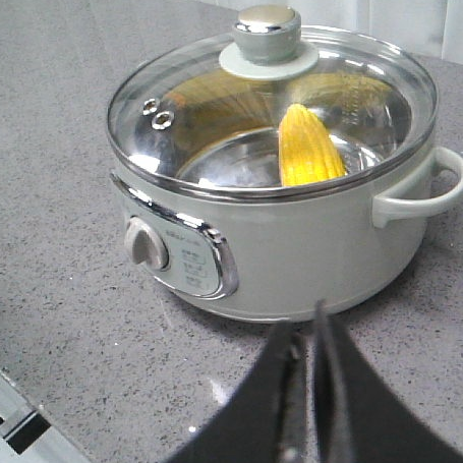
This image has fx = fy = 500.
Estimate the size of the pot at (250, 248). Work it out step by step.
Real size ≈ 24.5 cm
Edges: (128, 250), (434, 85)
Size in the image = √((434 - 128)² + (250 - 85)²) = 348 px
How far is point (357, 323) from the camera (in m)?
0.384
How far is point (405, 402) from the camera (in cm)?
33.5
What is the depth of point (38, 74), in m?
0.738
